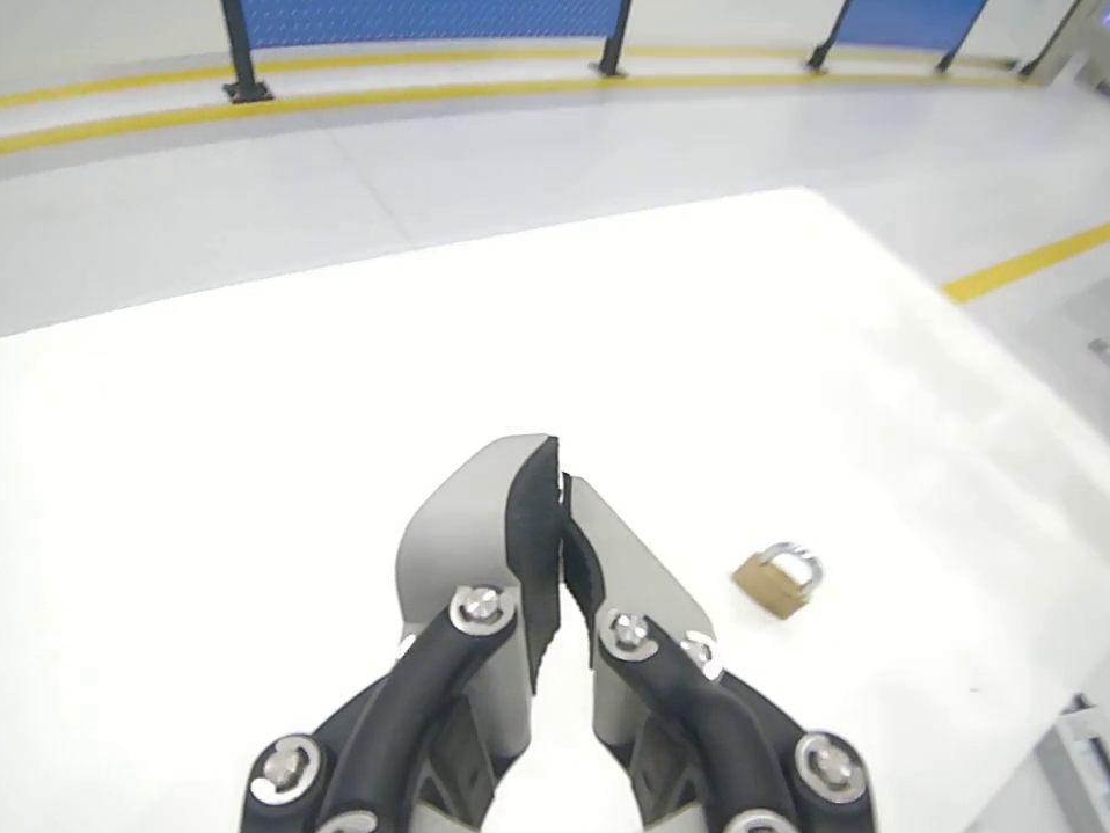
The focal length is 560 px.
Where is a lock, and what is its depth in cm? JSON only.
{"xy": [779, 579], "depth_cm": 35.2}
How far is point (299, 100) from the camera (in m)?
1.687
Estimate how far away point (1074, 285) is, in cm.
219.3
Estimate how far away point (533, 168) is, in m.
1.761
